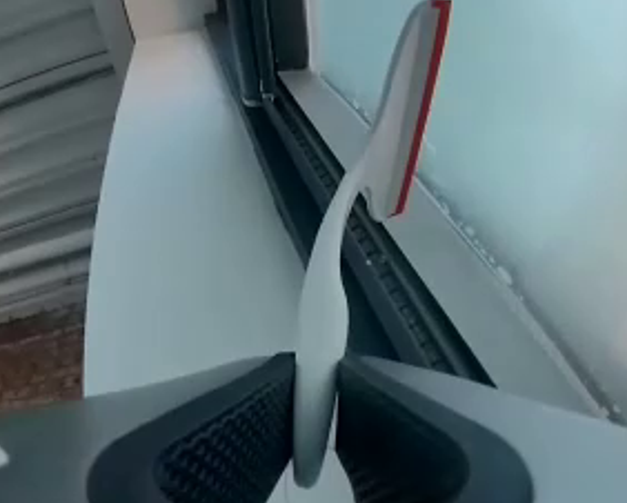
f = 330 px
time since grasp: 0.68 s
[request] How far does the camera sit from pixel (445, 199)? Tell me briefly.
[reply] About 25 centimeters from the camera.
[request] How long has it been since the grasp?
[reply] 0.68 seconds
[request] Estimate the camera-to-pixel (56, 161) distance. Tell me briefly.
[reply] That's 127 centimeters.
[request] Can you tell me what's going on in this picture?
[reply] A gripper with two dark, textured fingers is holding a white tool with a red edge beside a frosted window and a white sill.
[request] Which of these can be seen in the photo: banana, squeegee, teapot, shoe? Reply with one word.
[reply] Squeegee
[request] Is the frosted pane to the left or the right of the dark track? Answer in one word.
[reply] Right
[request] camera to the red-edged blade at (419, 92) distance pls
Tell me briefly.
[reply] Looks like 11 centimeters.
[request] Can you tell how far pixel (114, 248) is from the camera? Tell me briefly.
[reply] Its depth is about 38 centimeters.
